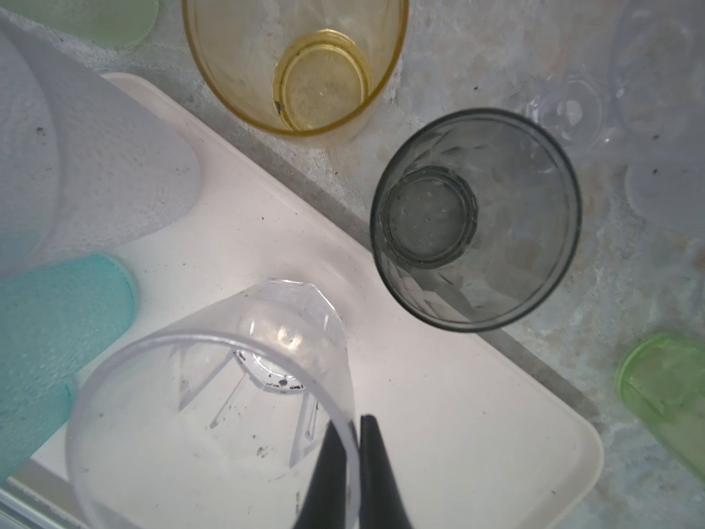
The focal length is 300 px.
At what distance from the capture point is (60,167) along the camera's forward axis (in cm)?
8.4

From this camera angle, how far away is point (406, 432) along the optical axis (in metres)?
0.204

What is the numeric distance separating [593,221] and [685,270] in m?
0.064

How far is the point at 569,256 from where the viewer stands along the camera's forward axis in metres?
0.105

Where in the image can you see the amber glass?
[293, 64]

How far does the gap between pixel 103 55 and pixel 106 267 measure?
0.383ft

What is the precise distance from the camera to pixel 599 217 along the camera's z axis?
17.7 centimetres

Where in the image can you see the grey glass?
[475,219]

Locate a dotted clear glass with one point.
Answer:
(42, 160)

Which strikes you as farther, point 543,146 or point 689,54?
point 689,54

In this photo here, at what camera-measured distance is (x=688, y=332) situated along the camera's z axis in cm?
18.8

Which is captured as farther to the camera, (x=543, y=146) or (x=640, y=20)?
(x=640, y=20)

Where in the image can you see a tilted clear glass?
(206, 412)

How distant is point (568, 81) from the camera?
0.540 ft

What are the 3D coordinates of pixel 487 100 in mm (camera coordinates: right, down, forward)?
(76, -88, 169)

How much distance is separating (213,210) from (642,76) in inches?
10.03

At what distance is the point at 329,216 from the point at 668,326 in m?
0.223

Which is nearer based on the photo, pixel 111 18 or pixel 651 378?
pixel 111 18

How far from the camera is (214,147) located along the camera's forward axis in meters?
0.176

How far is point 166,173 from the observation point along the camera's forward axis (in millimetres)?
137

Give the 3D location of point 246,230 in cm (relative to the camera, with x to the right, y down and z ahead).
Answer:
(-6.6, -2.0, 18.4)
